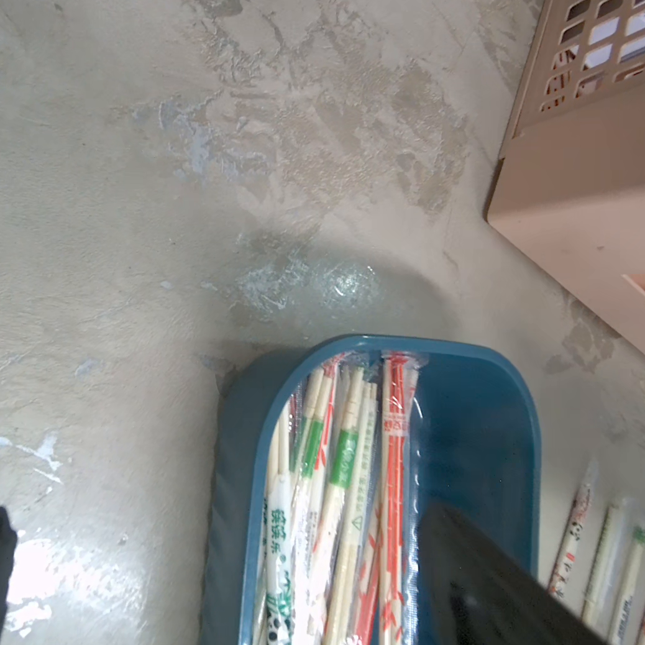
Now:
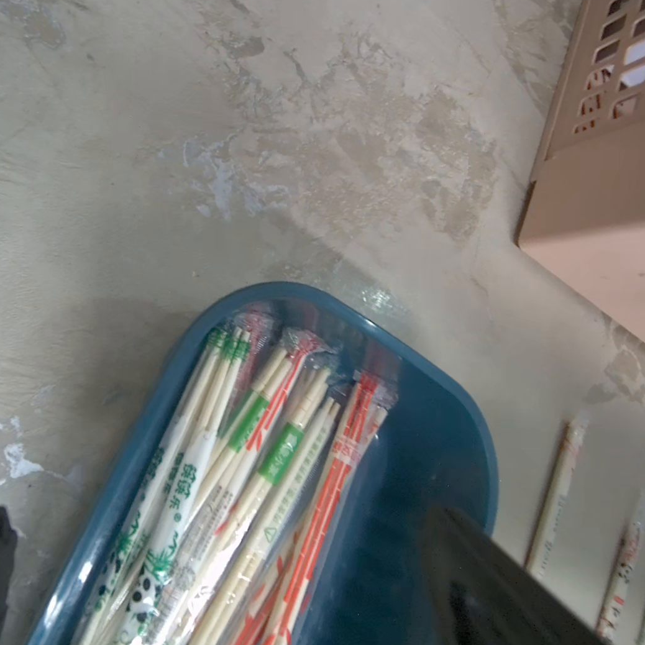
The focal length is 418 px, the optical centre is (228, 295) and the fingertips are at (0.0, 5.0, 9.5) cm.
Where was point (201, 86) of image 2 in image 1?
[176, 45]
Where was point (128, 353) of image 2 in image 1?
[102, 322]
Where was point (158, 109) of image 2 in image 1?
[132, 67]
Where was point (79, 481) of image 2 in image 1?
[52, 456]
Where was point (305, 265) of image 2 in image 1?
[282, 235]
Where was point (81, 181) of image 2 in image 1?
[49, 140]
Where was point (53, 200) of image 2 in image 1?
[19, 159]
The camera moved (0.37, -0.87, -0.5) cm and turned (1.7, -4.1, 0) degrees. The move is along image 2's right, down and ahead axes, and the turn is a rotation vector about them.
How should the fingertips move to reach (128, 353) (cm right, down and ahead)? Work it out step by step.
Match in image 1: (102, 322)
Lens distortion: small, but non-square pixels can throw off triangulation
Depth by eye ≈ 20.5 cm
Right of the camera = (x - centre x) * depth / focal length = (128 - 228) * 20.5 / 418 = -4.9 cm
Down from the camera = (y - centre y) * depth / focal length = (353 - 295) * 20.5 / 418 = 2.8 cm
Offset = (right, down, depth) - fingertips = (-4.9, 2.8, 20.5) - (0.0, 5.0, 9.5) = (-4.9, -2.2, 11.0) cm
Would closing now pinch that exact spot? no
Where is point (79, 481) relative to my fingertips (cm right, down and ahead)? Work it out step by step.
Match in image 1: (52, 456)
Lens distortion: small, but non-square pixels can throw off triangulation
Depth by eye ≈ 19.5 cm
Right of the camera ≈ -6.9 cm
Down from the camera ≈ 8.2 cm
Offset = (right, down, depth) - fingertips = (-6.9, 8.2, 19.5) - (0.0, 5.0, 9.5) = (-6.9, 3.2, 10.0) cm
Would closing now pinch that exact spot? no
